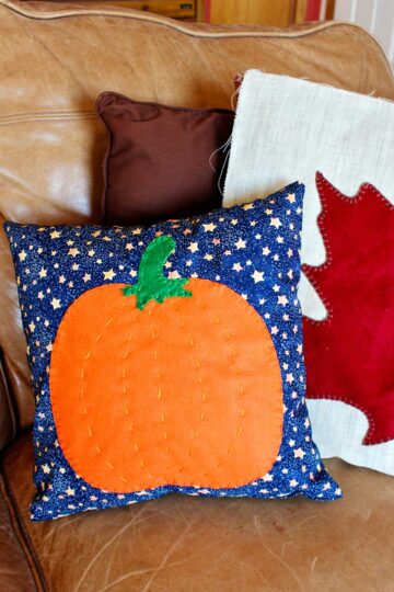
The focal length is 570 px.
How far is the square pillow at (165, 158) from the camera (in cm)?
82.9
